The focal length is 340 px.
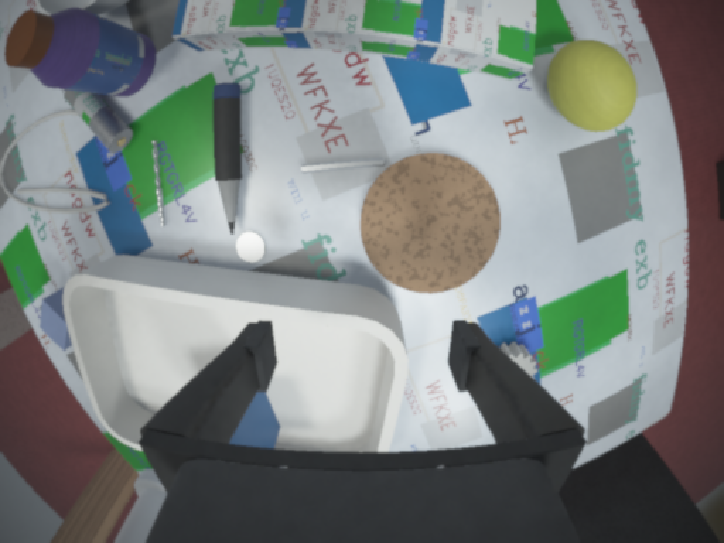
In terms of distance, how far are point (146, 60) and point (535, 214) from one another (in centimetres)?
27.6

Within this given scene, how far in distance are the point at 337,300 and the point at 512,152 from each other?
141mm

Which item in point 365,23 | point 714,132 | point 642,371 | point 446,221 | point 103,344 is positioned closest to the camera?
point 365,23

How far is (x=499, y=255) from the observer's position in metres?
0.213

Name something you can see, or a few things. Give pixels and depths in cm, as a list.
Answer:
- tray (181, 340): 23.5 cm
- ball (591, 85): 13.0 cm
- coaster (430, 222): 20.3 cm
- bottle (81, 53): 10.8 cm
- marker (228, 146): 17.8 cm
- coin (250, 246): 21.2 cm

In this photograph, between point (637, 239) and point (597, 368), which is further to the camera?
point (597, 368)

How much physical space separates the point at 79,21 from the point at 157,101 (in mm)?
85

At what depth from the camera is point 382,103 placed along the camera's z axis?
184mm

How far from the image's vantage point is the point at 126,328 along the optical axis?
0.770 feet

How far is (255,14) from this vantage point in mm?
137

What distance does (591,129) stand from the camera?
0.154m

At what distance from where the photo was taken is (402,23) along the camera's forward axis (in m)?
0.139

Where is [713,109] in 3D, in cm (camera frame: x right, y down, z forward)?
(154.6, -71.3, 80.7)

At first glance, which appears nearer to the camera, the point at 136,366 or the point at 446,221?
the point at 446,221

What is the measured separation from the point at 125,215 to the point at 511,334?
0.297 m

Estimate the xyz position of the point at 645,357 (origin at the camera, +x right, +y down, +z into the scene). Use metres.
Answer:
(0.270, 0.081, 0.241)

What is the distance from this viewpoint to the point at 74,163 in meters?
0.193

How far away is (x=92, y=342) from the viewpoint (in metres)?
0.211
